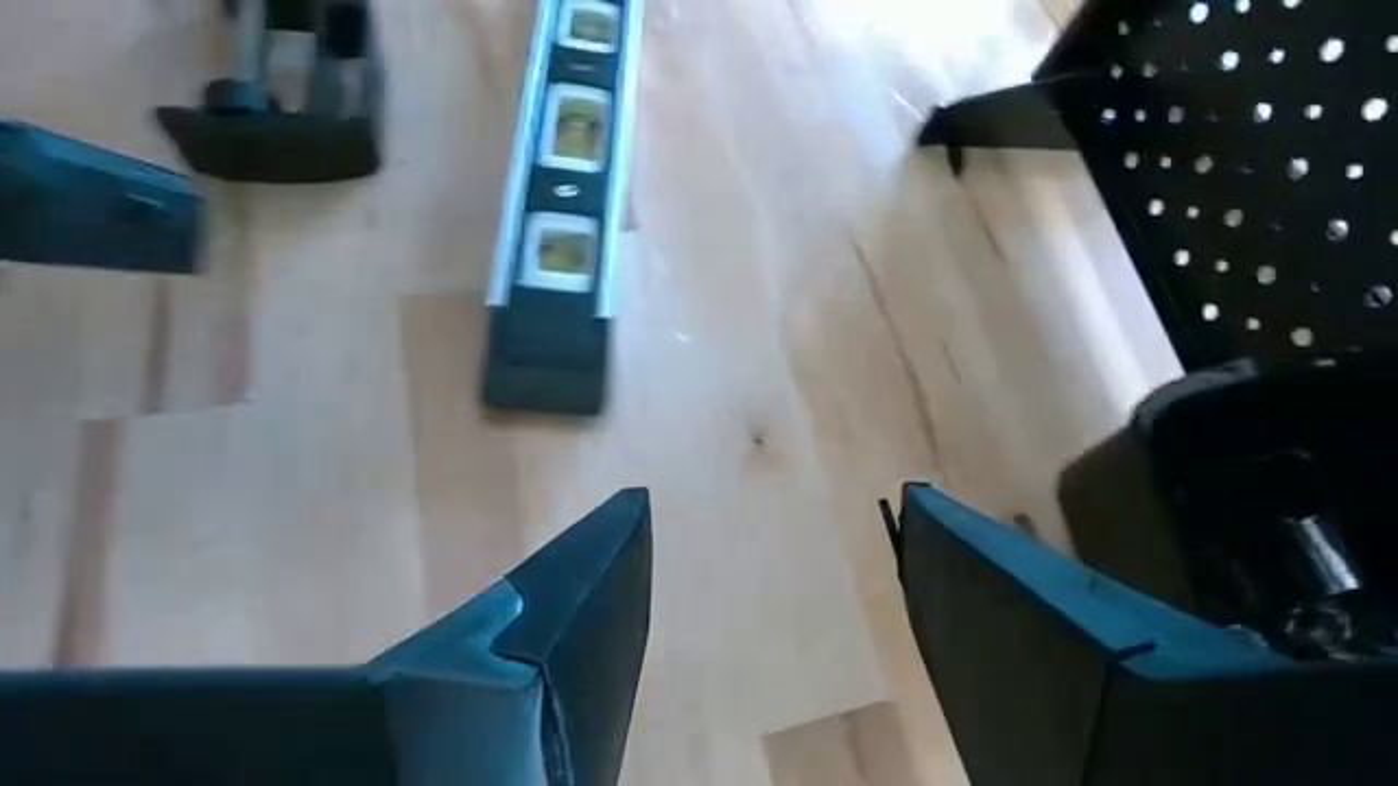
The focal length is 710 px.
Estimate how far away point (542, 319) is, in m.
0.229
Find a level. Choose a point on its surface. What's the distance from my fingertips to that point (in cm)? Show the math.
Where the fingertips would meet: pixel (781, 514), depth ≈ 10.9 cm
Level: pixel (551, 208), depth ≈ 24.9 cm
Forward = object depth − fingertip depth = 24.9 − 10.9 = 14.0 cm
Right of the fingertips ≈ -6.7 cm
Down from the fingertips ≈ -8.4 cm
Total distance = √(forward² + right² + down²) = √(14.0² + (-6.7)² + (-8.4)²) = 17.6 cm
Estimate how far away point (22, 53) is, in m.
0.245
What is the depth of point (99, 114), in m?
0.241
